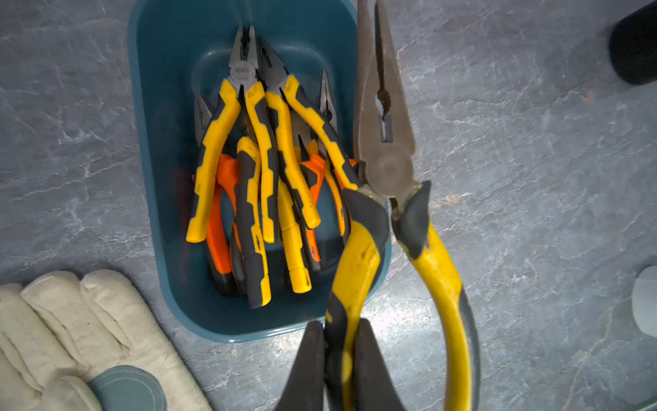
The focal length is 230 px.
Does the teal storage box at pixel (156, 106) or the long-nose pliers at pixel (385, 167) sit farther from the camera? The teal storage box is farther.
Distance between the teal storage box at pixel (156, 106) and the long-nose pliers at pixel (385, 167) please That's roughly 6.9 inches.
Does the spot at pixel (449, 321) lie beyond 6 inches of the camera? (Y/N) N
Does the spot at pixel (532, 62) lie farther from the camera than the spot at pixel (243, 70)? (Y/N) Y
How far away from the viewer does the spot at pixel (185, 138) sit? The depth is 7.6 inches.
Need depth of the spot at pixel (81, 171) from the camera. About 7.9 inches from the camera.
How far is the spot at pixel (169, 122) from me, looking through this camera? Somewhere near 7.0 inches.
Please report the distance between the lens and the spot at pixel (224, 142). It's 8.0 inches away.
